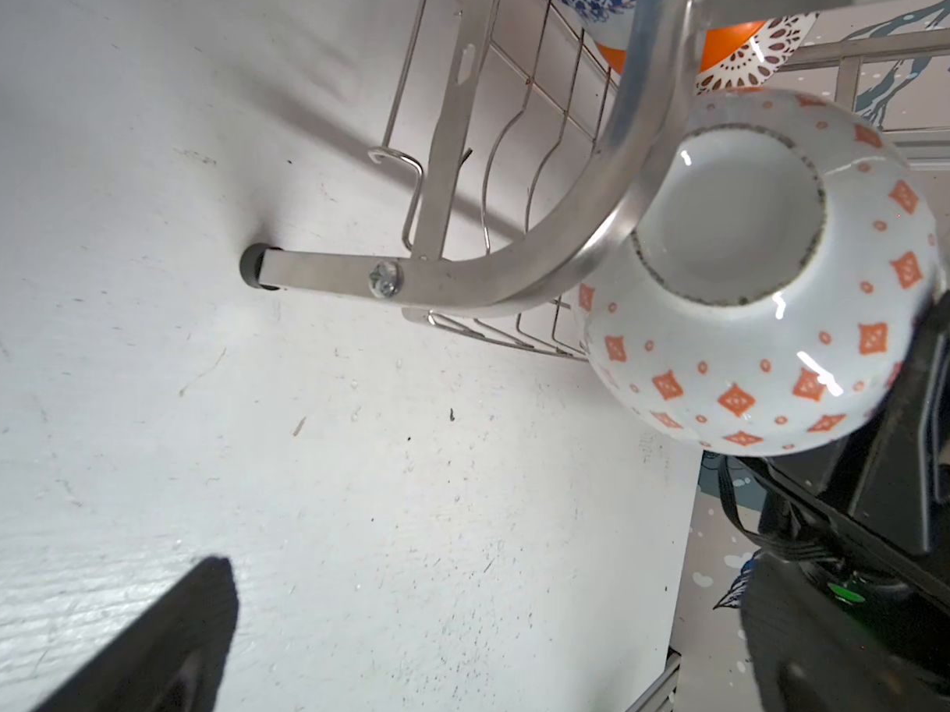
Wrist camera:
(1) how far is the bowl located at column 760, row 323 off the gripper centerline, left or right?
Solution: right by 0.072 meters
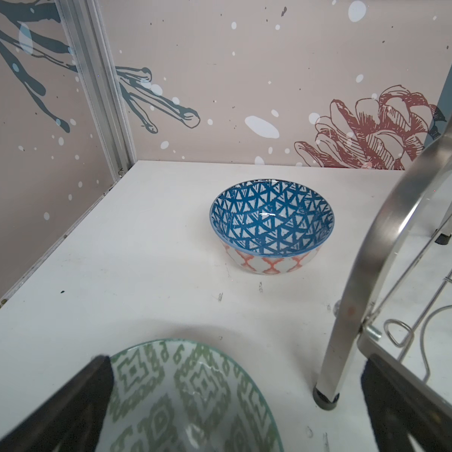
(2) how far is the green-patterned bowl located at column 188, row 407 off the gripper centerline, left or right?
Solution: left by 0.028 meters
